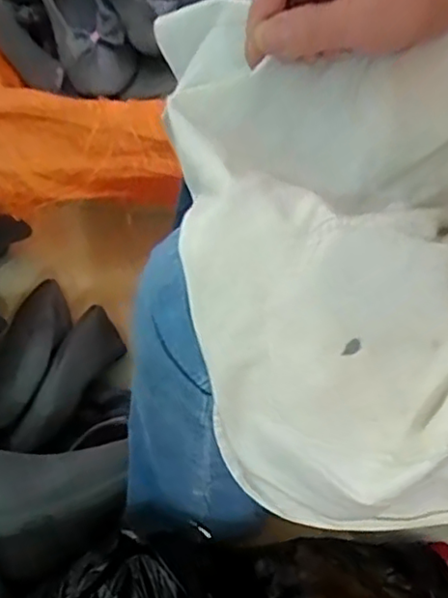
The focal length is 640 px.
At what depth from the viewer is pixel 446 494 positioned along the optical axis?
0.38m

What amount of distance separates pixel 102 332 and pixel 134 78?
33.4 centimetres

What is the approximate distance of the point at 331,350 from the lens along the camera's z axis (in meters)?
0.35

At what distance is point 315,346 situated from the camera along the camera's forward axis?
1.155ft

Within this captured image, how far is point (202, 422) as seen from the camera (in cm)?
40.9

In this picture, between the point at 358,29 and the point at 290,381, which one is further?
the point at 358,29

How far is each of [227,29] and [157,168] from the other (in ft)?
0.92

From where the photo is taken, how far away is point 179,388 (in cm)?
39.9

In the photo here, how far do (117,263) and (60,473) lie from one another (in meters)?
0.42

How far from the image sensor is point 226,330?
35.6cm

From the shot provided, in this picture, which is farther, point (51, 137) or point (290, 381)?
point (51, 137)

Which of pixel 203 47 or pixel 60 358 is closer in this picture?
pixel 203 47

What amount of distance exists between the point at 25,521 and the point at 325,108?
1.308 feet

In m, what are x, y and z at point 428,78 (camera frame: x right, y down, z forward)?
(0.123, -0.131, 0.457)

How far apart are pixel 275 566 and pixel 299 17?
0.41 meters

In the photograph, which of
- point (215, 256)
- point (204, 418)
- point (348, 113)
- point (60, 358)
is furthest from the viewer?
point (60, 358)

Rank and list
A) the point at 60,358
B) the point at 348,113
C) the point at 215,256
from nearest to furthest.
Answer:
the point at 215,256
the point at 348,113
the point at 60,358

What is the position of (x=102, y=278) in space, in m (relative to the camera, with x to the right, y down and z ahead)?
(-0.171, -0.026, 0.903)

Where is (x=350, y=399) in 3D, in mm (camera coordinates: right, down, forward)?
(68, 56, 354)

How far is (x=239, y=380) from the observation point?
36.3 centimetres

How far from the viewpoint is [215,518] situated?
530 mm

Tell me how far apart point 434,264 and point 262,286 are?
95 mm

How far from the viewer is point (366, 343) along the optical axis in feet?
1.15
